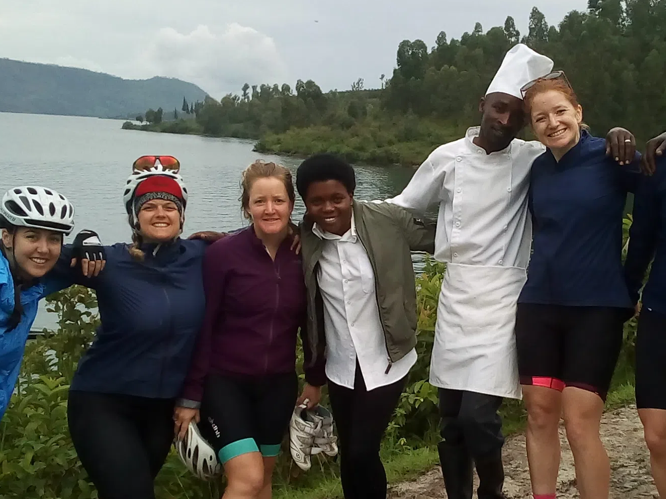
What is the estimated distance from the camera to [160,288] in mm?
3678

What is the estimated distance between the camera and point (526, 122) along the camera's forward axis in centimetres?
406

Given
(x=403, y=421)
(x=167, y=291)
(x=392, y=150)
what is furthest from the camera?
(x=392, y=150)

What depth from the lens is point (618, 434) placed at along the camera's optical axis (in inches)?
242

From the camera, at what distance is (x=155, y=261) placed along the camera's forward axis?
3725 mm

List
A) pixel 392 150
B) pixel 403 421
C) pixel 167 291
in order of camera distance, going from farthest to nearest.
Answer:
pixel 392 150, pixel 403 421, pixel 167 291

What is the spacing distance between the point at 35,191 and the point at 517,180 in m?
2.00

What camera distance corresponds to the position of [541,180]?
3.89m

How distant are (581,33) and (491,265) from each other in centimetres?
7430

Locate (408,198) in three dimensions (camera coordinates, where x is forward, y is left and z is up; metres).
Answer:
(4.30, -0.36, 0.24)

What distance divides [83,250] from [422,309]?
4.56m

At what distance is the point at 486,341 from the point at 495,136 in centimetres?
91

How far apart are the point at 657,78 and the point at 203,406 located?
5788cm

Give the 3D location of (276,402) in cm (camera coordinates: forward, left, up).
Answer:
(388, 24, -65)

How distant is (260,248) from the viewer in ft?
12.7

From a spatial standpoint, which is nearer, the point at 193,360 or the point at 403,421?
the point at 193,360

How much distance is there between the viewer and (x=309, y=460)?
3.99m

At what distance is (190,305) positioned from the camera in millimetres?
3706

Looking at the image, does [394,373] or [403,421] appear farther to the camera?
[403,421]

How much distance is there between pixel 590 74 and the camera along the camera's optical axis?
2351 inches

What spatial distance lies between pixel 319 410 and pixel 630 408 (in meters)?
3.62

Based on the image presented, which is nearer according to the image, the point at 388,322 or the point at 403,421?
the point at 388,322

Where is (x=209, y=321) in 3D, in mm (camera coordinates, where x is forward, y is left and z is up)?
(3776, 501, -299)
